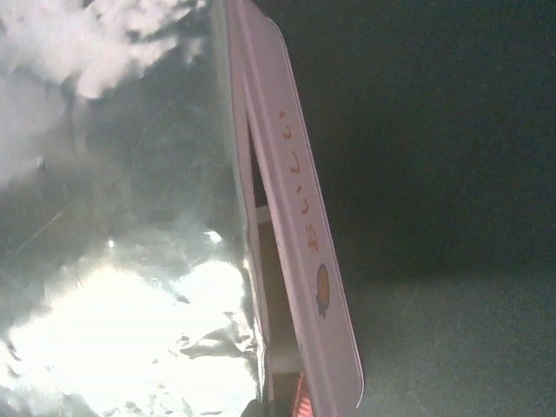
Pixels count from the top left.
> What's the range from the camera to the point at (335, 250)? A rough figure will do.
The point at (335, 250) sits about 16 cm away.
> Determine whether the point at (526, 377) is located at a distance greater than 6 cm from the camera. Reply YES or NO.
YES
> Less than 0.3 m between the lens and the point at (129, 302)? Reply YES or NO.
YES
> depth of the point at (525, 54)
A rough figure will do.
13 cm.
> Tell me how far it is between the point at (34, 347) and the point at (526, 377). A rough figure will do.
Approximately 18 cm.
